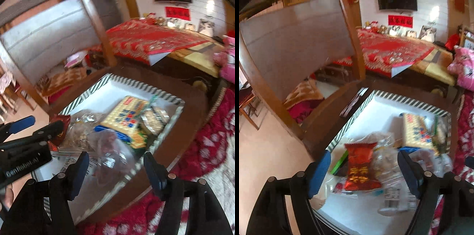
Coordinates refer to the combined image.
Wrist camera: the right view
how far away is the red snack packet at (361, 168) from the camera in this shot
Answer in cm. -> 13.4 cm
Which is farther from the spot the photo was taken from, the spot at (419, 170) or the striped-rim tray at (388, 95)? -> the striped-rim tray at (388, 95)
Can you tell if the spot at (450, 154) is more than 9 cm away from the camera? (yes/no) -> yes
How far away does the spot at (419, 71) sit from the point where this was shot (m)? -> 0.454 m
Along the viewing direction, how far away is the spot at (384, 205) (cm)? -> 11.9 cm
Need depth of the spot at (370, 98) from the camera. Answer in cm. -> 31.1 cm
